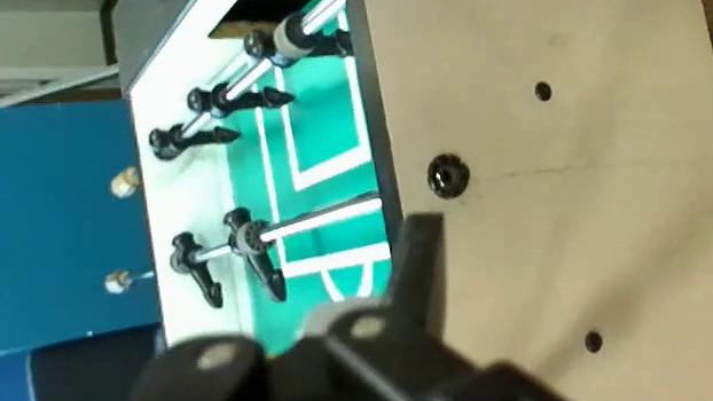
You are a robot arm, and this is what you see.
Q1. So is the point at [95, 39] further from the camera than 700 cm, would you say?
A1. No

